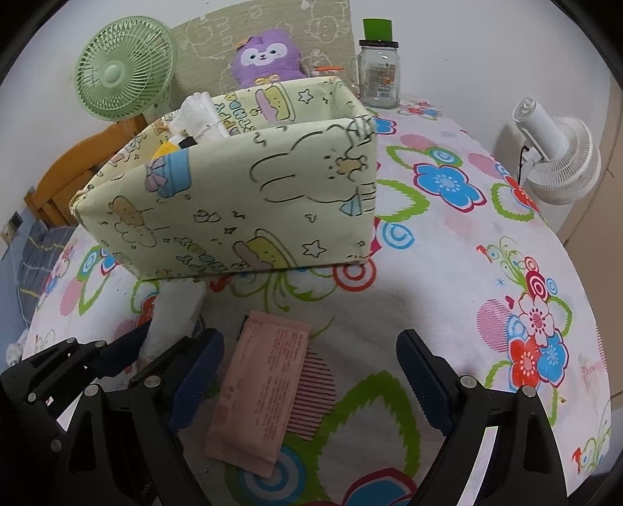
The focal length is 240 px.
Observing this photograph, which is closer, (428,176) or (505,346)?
(505,346)

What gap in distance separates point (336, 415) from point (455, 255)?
0.134 m

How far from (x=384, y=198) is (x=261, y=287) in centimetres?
12.8

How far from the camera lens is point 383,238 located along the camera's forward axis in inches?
6.71

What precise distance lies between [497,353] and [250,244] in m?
0.166

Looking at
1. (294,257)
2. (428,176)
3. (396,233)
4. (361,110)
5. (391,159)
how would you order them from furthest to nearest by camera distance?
(391,159) → (428,176) → (396,233) → (294,257) → (361,110)

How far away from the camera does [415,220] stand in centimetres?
17.8

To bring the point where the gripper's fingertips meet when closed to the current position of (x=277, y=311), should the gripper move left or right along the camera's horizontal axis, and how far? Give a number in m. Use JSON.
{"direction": "left", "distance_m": 0.021}

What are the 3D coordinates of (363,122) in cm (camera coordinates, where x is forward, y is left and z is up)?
(8.3, -2.2, 5.8)

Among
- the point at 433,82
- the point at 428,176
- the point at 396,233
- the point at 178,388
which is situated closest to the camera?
the point at 178,388

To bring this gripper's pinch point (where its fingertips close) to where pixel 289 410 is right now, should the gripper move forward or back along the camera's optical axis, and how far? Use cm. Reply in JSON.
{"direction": "back", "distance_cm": 2.0}

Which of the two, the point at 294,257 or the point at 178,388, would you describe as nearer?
the point at 178,388

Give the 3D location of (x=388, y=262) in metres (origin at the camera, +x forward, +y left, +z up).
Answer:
(0.158, -0.054, 0.003)

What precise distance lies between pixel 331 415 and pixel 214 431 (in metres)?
0.064

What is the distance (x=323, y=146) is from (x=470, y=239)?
14.5 centimetres

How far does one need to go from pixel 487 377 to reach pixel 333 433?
0.307 feet

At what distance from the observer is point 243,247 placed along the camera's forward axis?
0.136 meters

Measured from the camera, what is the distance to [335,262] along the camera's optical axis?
0.489ft

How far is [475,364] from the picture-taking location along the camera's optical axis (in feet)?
0.349

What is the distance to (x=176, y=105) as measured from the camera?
0.440 m

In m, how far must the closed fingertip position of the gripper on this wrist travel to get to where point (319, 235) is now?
0.054

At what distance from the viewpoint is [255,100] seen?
0.607ft

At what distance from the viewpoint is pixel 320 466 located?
3.51 inches

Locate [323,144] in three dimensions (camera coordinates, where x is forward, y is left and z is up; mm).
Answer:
(87, -6, 49)

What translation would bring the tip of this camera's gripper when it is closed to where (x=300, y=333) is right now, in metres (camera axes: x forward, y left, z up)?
(0.000, 0.006, -0.001)

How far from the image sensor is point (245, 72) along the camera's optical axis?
0.328 m

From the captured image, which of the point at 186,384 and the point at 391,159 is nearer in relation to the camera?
the point at 186,384
